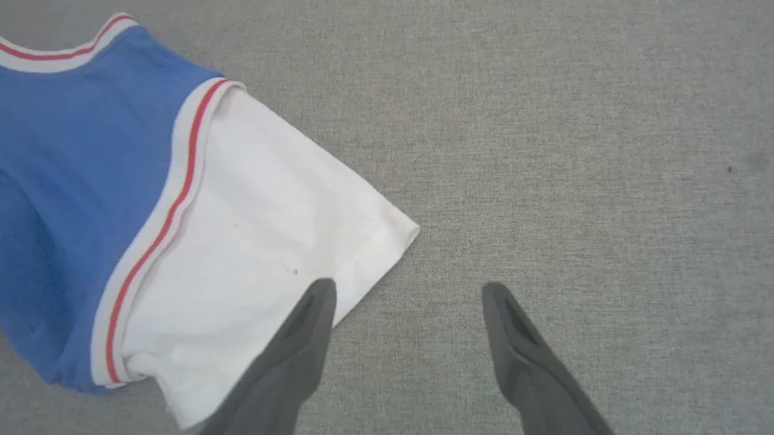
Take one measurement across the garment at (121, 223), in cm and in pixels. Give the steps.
Actual size ≈ 16.0 cm
Opposite edges: (34, 365), (214, 72)
Size in pixels = √((214 − 34)² + (365 − 72)²) = 344 px
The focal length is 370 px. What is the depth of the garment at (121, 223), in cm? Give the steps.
Distance = focal length × actual size ÷ size in pixels = 370 × 16.0 ÷ 344 = 17.2 cm
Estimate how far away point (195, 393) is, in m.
0.157
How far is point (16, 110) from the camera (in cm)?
20.2
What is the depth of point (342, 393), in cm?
15.2
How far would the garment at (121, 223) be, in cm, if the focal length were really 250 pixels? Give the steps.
Distance = focal length × actual size ÷ size in pixels = 250 × 16.0 ÷ 344 = 11.6 cm
